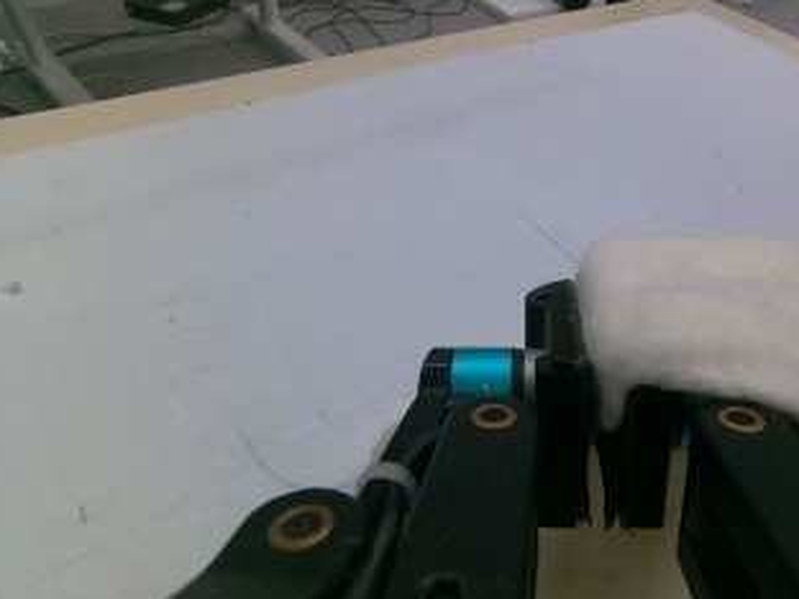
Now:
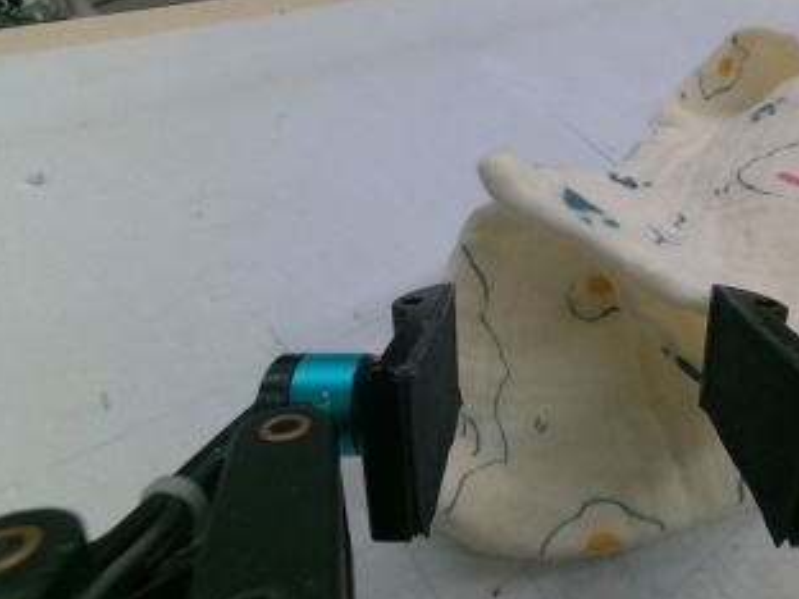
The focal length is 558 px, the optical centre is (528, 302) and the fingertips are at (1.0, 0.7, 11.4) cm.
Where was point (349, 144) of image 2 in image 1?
[315, 240]
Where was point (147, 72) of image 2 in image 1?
[117, 171]
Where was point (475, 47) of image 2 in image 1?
[434, 135]
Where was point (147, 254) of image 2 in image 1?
[121, 361]
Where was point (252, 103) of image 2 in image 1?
[220, 200]
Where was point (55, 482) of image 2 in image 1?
out of view
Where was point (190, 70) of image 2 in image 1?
[159, 167]
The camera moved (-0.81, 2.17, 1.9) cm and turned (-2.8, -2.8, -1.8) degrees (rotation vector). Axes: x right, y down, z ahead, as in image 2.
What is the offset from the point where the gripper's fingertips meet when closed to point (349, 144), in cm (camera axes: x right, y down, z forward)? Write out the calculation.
Match in image 1: (315, 240)
Lens distortion: small
With the camera's turn undone = (315, 240) rotated by (2.8, 2.8, 1.8) degrees = (347, 207)
Shift in y = 207 − 144 = 63 px
Pixels from centre = 207 − 302 = -95 px
Depth = (focal length × move down − pixels from centre × move ahead) / shift = (558 × 2.17 − (-95) × 1.9) / 63 = (1210.86 − (-180.5)) / 63 = 1391.36 / 63 = 22.1 cm
Right of the camera = (x − centre x) × depth / focal length = (349 − 528) × 22.1 / 558 = -7.1 cm
Down from the camera = (y − centre y) × depth / focal length = (144 − 302) × 22.1 / 558 = -6.3 cm
Offset = (right, down, depth) − fingertips = (-7.1, -6.3, 22.1) − (1.0, 0.7, 11.4) = (-8.1, -7.0, 10.7) cm
Is that point where the fingertips would close? no
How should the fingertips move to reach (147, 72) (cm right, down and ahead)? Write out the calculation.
Match in image 1: (117, 171)
Lens distortion: small
With the camera's turn undone = (117, 171) rotated by (2.8, 2.8, 1.8) degrees = (157, 135)
Shift in y = 135 − 72 = 63 px
Pixels from centre = 135 − 302 = -167 px
Depth = (focal length × move down − pixels from centre × move ahead) / shift = (558 × 2.17 − (-167) × 1.9) / 63 = (1210.86 − (-317.3)) / 63 = 1528.16 / 63 = 24.3 cm
Right of the camera ≈ -16.8 cm
Down from the camera ≈ -10.1 cm
Offset = (right, down, depth) − fingertips = (-16.8, -10.1, 24.3) − (1.0, 0.7, 11.4) = (-17.8, -10.8, 12.9) cm
Is that point where the fingertips would close? no
